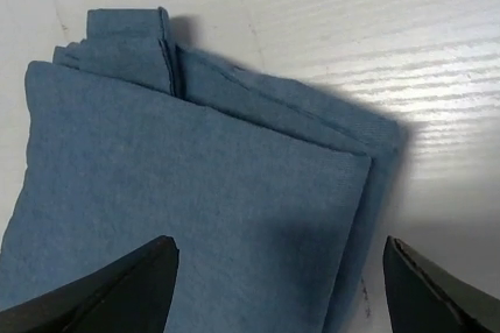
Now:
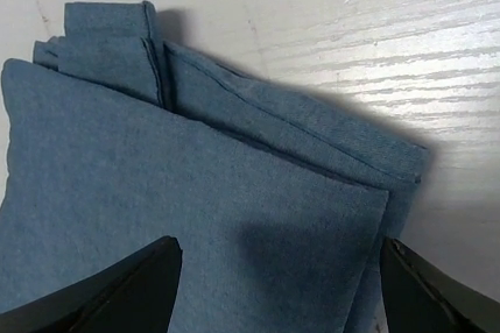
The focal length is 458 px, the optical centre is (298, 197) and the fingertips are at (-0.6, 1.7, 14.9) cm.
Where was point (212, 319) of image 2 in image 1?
[218, 284]
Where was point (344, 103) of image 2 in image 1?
[332, 91]
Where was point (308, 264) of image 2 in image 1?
[303, 224]
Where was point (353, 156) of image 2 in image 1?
[341, 131]
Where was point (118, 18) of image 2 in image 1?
[136, 21]
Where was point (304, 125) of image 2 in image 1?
[299, 106]
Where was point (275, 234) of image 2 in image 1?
[275, 200]
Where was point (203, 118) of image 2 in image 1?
[211, 105]
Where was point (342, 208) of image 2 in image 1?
[332, 171]
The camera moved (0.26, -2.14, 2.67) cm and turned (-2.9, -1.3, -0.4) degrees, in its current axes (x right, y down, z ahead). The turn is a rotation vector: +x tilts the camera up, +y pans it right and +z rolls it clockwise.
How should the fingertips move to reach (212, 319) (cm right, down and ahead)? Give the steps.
Match in image 1: (218, 284)
Lens distortion: small
With the camera's turn undone = (218, 284) rotated by (2.9, 1.3, 0.4) degrees = (229, 259)
Shift in y = 259 − 319 = -60 px
Pixels from centre = 259 − 197 = 62 px
Depth = (focal length × move down − pixels from centre × move ahead) / shift = (458 × (-2.14) − 62 × 2.67) / (-60) = (-980.12 − 165.54) / (-60) = -1145.66 / (-60) = 19.1 cm
Right of the camera = (x − centre x) × depth / focal length = (212 − 298) × 19.1 / 458 = -3.6 cm
Down from the camera = (y − centre y) × depth / focal length = (319 − 197) × 19.1 / 458 = 5.1 cm
From the fingertips = (right, down, depth) − fingertips = (-3.6, 5.1, 19.1) − (-0.6, 1.7, 14.9) = (-3.0, 3.4, 4.2) cm
Between the fingers? no
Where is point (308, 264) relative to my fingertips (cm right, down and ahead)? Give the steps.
Match in image 1: (303, 224)
Lens distortion: small
With the camera's turn undone = (303, 224) rotated by (2.9, 1.3, 0.4) degrees = (313, 201)
Shift in y = 201 − 264 = -63 px
Pixels from centre = 201 − 197 = 4 px
Depth = (focal length × move down − pixels from centre × move ahead) / shift = (458 × (-2.14) − 4 × 2.67) / (-63) = (-980.12 − 10.68) / (-63) = -990.8 / (-63) = 15.7 cm
Right of the camera = (x − centre x) × depth / focal length = (308 − 298) × 15.7 / 458 = 0.3 cm
Down from the camera = (y − centre y) × depth / focal length = (264 − 197) × 15.7 / 458 = 2.3 cm
From the fingertips = (right, down, depth) − fingertips = (0.3, 2.3, 15.7) − (-0.6, 1.7, 14.9) = (0.9, 0.6, 0.8) cm
Between the fingers? yes
